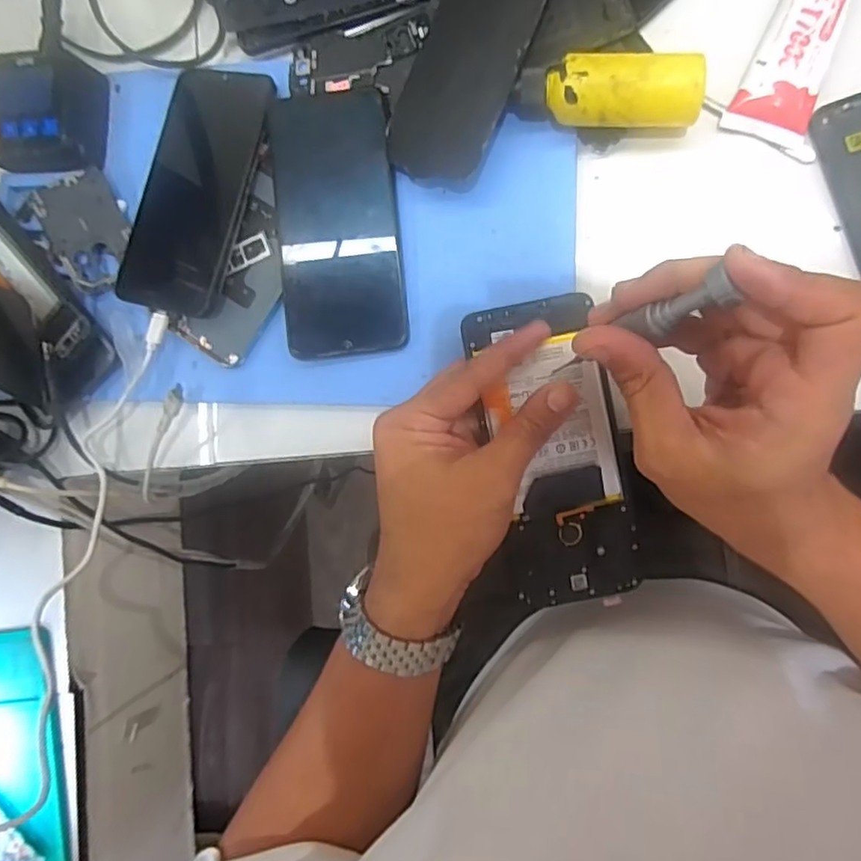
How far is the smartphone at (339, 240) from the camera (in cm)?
36.0
